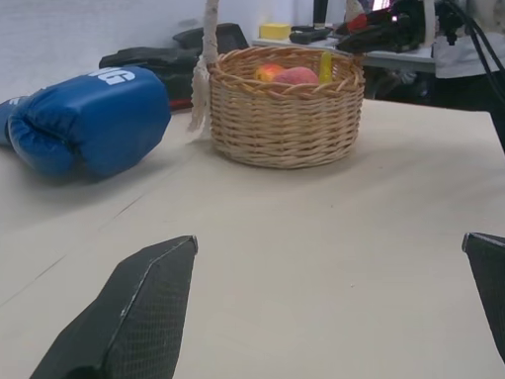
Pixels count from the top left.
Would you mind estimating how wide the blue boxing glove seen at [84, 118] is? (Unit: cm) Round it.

about 11 centimetres

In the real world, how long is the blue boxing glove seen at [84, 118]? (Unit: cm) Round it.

about 16 centimetres

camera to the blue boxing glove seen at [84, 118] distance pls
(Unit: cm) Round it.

about 38 centimetres

